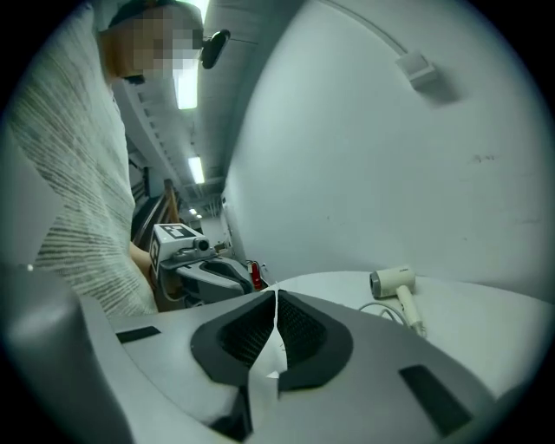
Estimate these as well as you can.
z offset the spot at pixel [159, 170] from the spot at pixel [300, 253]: 3 feet
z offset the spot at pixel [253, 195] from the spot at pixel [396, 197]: 4 feet
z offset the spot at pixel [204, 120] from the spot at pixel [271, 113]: 2 feet
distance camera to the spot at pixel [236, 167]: 6 feet
